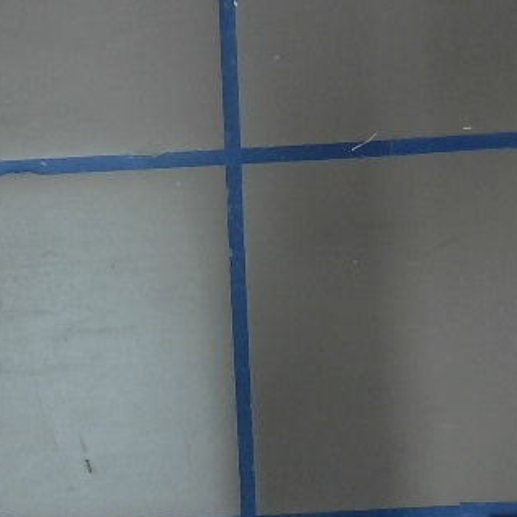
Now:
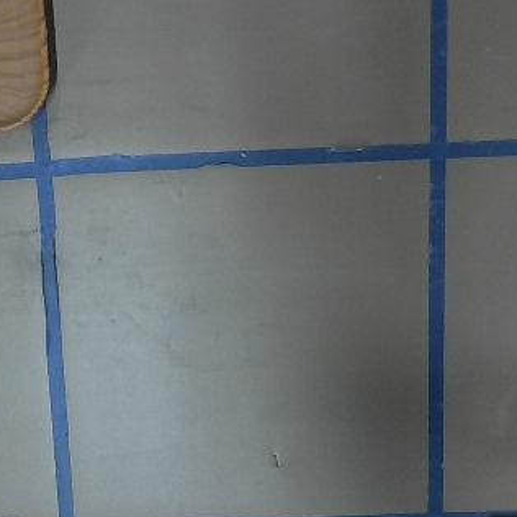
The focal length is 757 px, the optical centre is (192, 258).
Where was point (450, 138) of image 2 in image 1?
[244, 144]
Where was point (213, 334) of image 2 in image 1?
[21, 340]
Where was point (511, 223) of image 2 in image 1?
[308, 226]
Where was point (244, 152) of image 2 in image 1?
[45, 161]
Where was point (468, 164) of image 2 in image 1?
[263, 169]
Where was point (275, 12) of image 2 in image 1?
[69, 24]
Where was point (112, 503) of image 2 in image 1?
out of view
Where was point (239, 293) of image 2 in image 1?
[45, 299]
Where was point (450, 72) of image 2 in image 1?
[241, 80]
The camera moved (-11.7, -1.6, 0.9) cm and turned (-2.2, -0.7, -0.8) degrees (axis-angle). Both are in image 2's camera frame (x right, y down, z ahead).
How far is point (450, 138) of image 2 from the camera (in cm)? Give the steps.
Same point in image 1: (244, 144)
Lens distortion: small
Corrected for the turn = (244, 144) rotated by (2.2, 0.7, 0.8) degrees = (255, 115)
Disparity in x = 255 - 450 = -195 px
Pixels from centre = 255 - 192 = 63 px
Depth = (focal length × move right - pixels from centre × move ahead) / disparity = (757 × (-11.7) - 63 × 0.9) / (-195) = (-8856.9 - 56.7) / (-195) = -8913.6 / (-195) = 45.7 cm
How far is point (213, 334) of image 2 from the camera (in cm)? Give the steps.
Same point in image 1: (21, 340)
Lens distortion: small
Corrected for the turn = (21, 340) rotated by (2.2, 0.7, 0.8) degrees = (30, 308)
Disparity in x = 30 - 213 = -183 px
Pixels from centre = 30 - 192 = -162 px
Depth = (focal length × move right - pixels from centre × move ahead) / disparity = (757 × (-11.7) - (-162) × 0.9) / (-183) = (-8856.9 - (-145.8)) / (-183) = -8711.1 / (-183) = 47.6 cm
